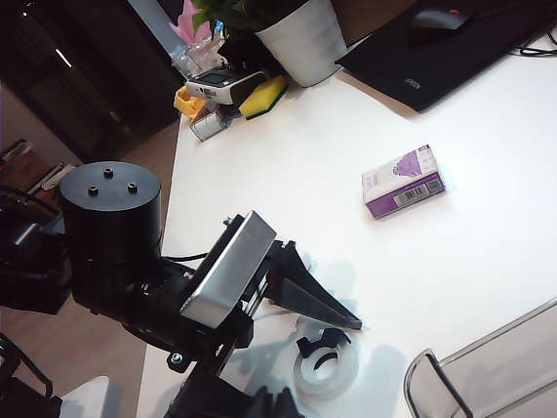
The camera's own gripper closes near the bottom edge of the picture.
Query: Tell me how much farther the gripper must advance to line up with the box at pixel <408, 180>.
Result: 312 mm.
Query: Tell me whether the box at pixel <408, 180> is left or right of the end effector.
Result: Right.
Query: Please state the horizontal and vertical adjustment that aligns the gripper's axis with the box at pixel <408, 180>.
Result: Right 86 mm, down 90 mm.
